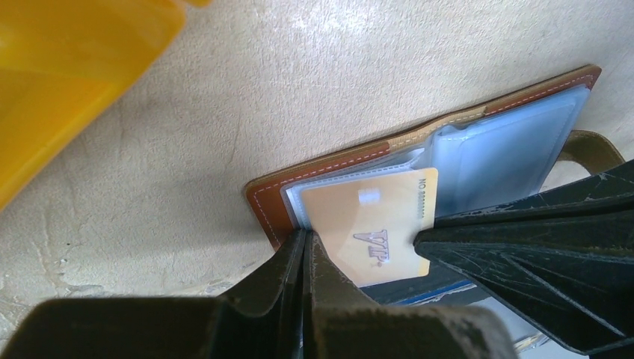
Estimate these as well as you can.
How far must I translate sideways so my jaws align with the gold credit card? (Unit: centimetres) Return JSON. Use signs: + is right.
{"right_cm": 2.9}
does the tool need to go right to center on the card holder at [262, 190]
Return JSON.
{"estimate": false}
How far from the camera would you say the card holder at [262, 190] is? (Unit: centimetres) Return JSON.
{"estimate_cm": 12.1}
